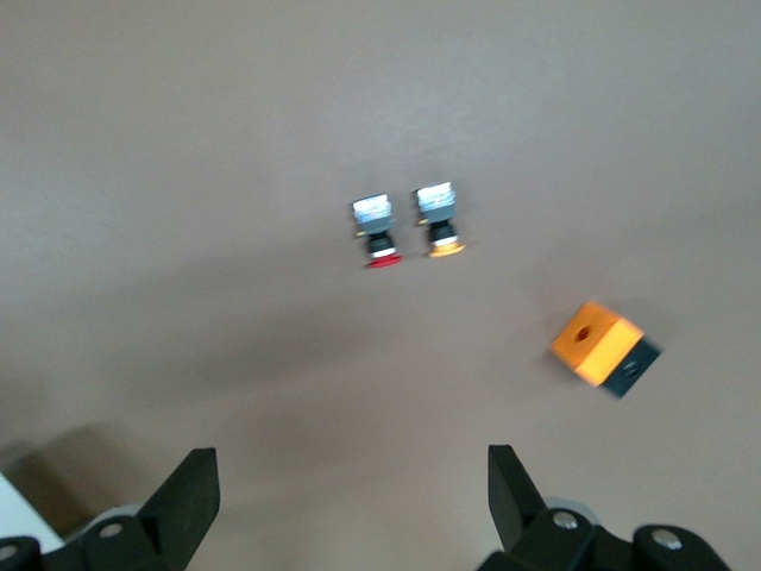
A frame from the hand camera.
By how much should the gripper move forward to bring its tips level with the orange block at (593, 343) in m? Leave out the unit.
0.326

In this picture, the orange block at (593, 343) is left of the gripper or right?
right

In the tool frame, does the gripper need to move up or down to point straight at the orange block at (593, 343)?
down

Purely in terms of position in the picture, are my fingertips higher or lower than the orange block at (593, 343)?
lower

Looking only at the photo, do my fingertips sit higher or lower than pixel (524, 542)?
higher

